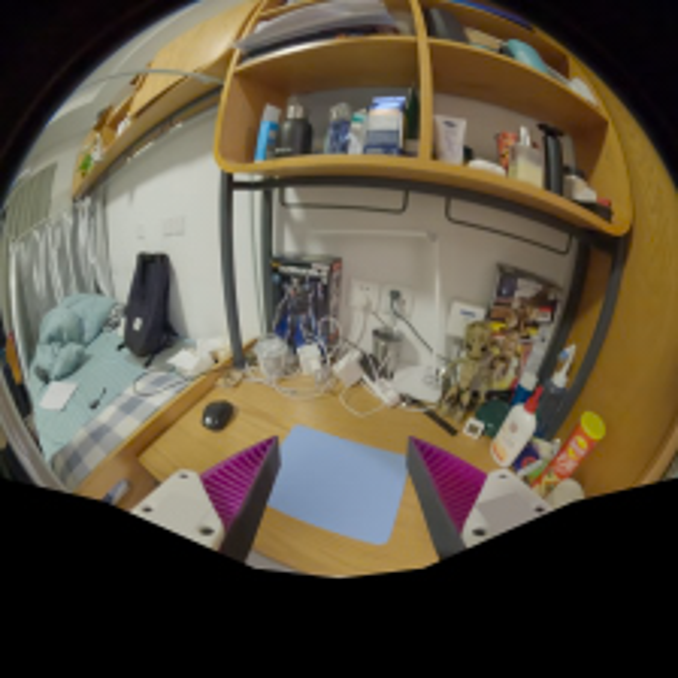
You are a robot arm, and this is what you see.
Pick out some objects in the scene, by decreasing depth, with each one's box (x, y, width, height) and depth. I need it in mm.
- black backpack: [124, 254, 52, 109], 955 mm
- white power strip: [363, 378, 37, 31], 646 mm
- black computer mouse: [203, 400, 30, 30], 549 mm
- blue mat: [269, 427, 137, 118], 446 mm
- white bottle: [490, 387, 52, 79], 419 mm
- black bottle: [275, 103, 37, 54], 386 mm
- blue bottle: [324, 103, 27, 51], 365 mm
- white bottle: [348, 109, 18, 45], 361 mm
- white bottle: [433, 115, 33, 51], 318 mm

